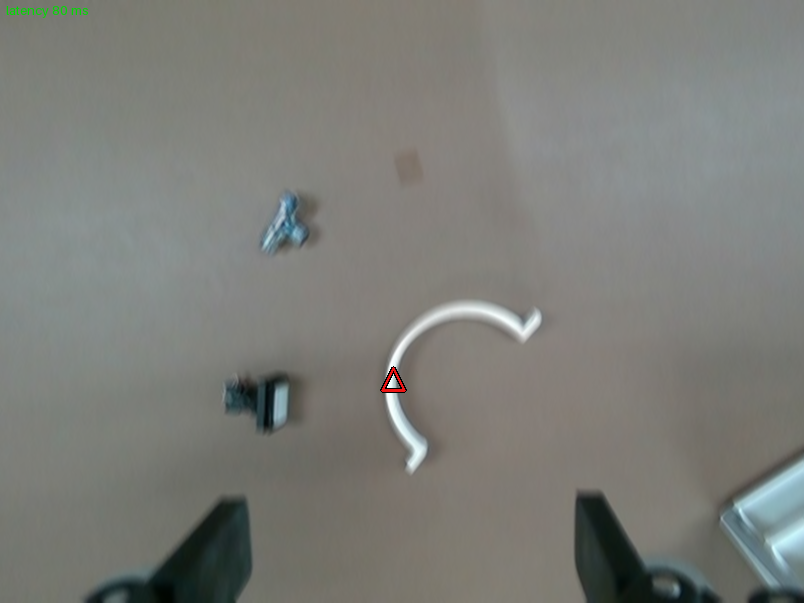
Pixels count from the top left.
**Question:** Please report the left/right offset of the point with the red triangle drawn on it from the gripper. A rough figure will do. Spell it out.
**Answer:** Left five centimetres.

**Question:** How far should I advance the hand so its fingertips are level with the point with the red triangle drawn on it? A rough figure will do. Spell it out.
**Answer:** Thirty-seven centimetres.

